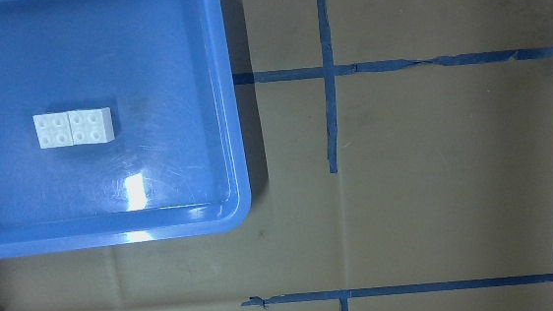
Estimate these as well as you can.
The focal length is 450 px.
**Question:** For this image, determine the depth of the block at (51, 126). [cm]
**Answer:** 43.1 centimeters from the camera.

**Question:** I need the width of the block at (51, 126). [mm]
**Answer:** Around 33 millimeters, I'd say.

